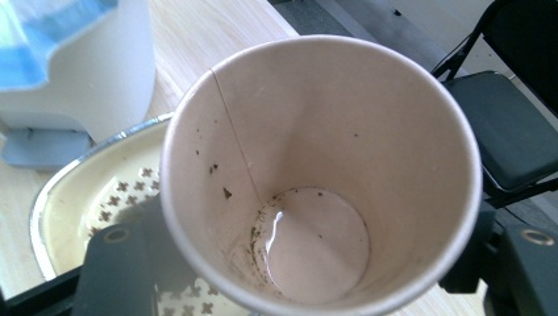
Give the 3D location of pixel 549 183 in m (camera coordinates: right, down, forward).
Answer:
(0.732, 0.071, 0.769)

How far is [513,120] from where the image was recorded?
0.90 metres

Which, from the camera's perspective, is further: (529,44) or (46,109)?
(529,44)

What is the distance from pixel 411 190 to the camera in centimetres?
9.2

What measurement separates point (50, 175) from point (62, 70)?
0.14 m

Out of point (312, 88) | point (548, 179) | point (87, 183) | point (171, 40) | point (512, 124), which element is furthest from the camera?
point (512, 124)

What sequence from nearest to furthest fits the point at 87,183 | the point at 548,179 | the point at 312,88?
the point at 312,88 → the point at 87,183 → the point at 548,179

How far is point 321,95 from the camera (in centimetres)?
10.2

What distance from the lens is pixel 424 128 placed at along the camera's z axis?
8.2cm

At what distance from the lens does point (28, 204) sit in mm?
273

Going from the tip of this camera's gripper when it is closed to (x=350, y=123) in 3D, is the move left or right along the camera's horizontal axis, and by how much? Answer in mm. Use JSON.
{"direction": "right", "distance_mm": 18}

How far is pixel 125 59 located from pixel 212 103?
0.711 ft

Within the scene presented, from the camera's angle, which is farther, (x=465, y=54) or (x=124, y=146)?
(x=465, y=54)

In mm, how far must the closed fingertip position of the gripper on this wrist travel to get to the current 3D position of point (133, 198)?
141

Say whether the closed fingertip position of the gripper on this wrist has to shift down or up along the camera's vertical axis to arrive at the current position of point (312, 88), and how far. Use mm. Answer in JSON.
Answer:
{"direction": "up", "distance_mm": 30}

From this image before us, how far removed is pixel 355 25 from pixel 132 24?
5.564ft

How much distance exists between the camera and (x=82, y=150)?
0.917 ft

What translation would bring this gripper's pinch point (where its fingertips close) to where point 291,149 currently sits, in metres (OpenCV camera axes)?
(-0.003, -0.010, 0.023)

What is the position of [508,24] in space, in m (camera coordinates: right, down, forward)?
(0.547, -0.317, 0.675)

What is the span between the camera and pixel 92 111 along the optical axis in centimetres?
26.1

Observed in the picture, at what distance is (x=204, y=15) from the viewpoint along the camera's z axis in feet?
1.52

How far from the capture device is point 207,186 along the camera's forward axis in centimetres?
9.0

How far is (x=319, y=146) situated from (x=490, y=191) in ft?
2.90

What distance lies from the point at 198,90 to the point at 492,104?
1106 mm

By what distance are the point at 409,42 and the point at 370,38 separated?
0.897 feet

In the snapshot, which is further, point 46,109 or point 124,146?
point 46,109

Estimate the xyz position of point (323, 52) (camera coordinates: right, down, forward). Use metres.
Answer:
(0.014, -0.033, 0.088)
